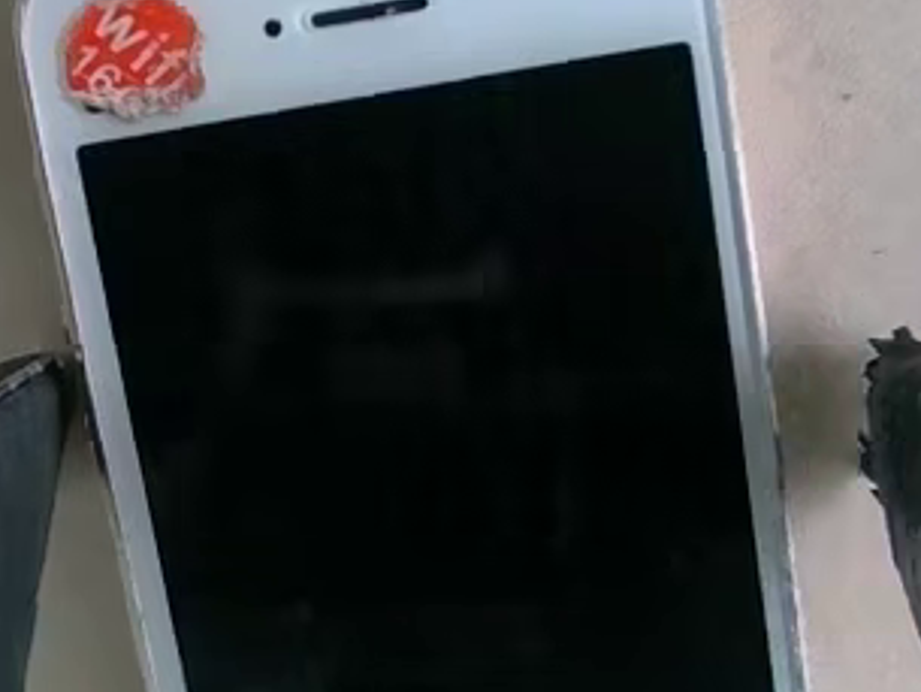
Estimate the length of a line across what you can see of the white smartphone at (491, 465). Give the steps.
Physical span: about 5.6 cm
Edges: (117, 517), (775, 426)
Span in pixels = sqrt((775 - 117)^2 + (517 - 426)^2) = 664 px
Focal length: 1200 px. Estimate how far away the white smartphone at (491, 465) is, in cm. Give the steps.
Distance = focal length * physical span / span in pixels = 1200 * 5.6 / 664 = 10.1 cm
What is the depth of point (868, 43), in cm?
10.1
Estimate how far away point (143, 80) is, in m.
0.10
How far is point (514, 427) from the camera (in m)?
0.10
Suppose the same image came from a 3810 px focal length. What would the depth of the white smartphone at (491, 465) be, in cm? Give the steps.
Distance = focal length * physical span / span in pixels = 3810 * 5.6 / 664 = 32.1 cm
